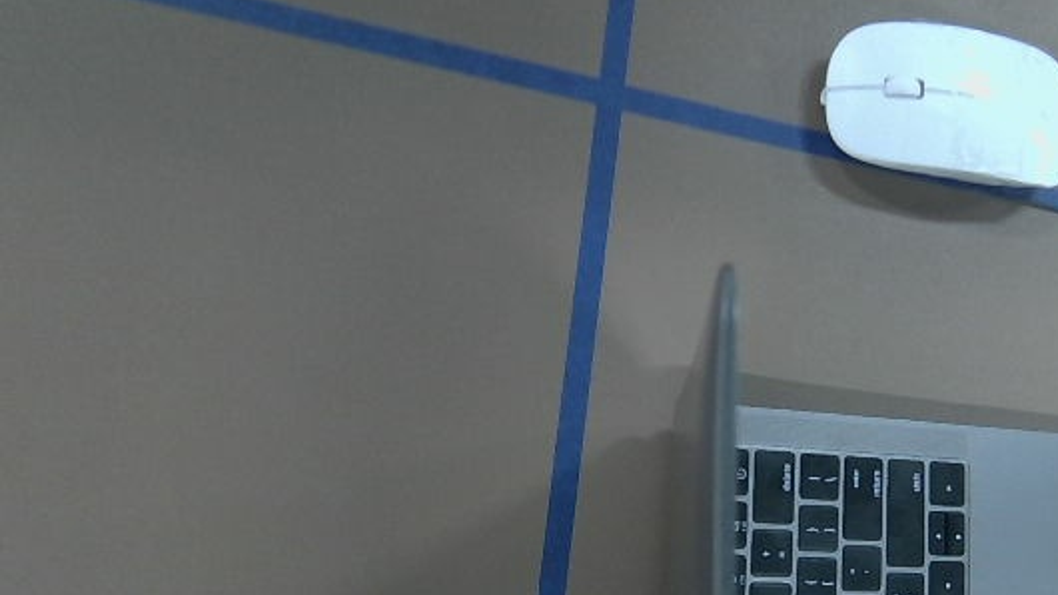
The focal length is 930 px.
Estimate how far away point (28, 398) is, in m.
0.297
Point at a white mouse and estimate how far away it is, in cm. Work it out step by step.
Position in the image: (925, 98)
Edge pixels: (940, 176), (961, 28)
Size in the image = √((961 - 940)² + (176 - 28)²) = 149 px
Actual size ≈ 6.2 cm
Distance from the camera = focal length · actual size / size in the image = 930 · 6.2 / 149 = 38.7 cm
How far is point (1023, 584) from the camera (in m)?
0.369
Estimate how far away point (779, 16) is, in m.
0.377
